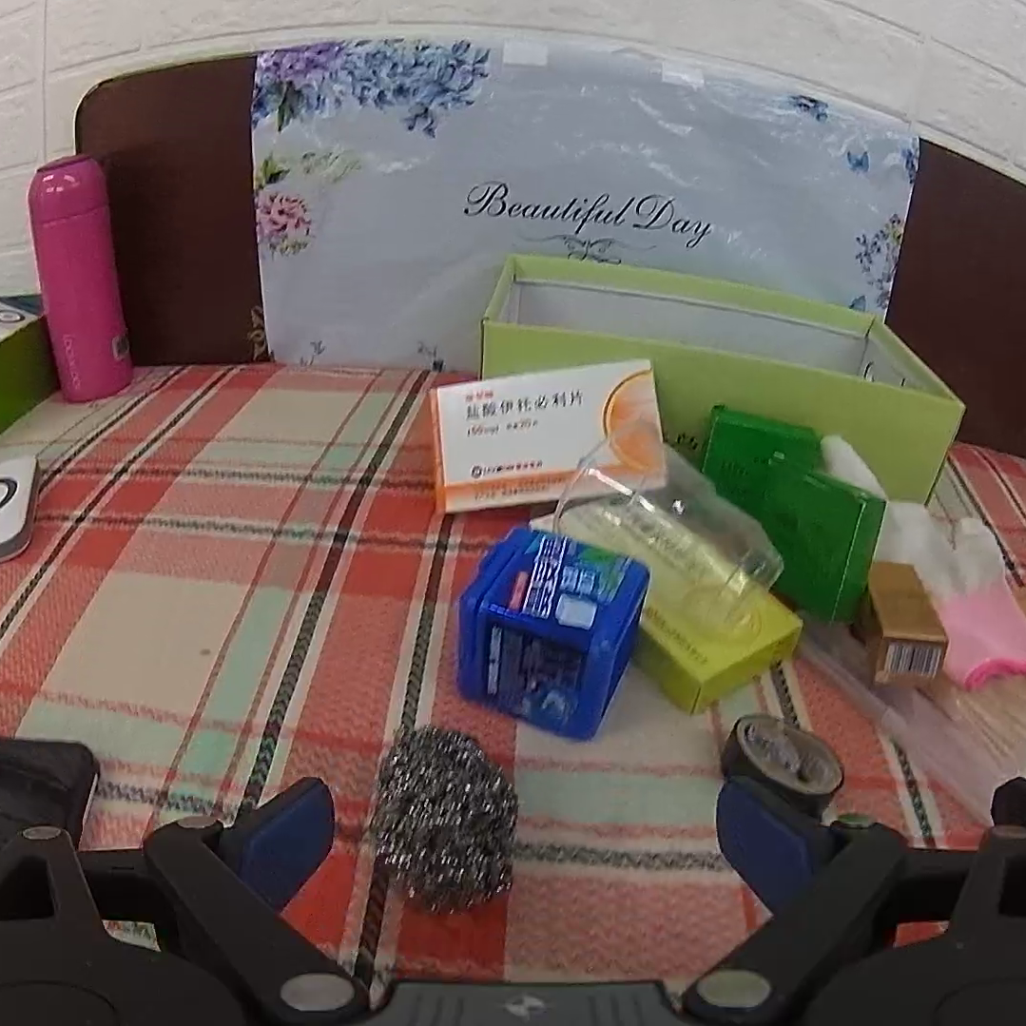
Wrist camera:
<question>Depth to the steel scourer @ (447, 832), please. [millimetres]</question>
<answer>~186 mm.</answer>
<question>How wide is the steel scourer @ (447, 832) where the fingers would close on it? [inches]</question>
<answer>~1.6 in.</answer>
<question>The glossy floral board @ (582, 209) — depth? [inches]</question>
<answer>~17.0 in.</answer>
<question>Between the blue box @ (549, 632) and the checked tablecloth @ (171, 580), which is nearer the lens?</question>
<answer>The blue box.</answer>
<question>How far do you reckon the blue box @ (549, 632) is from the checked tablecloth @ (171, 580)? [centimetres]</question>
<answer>~19.1 cm.</answer>
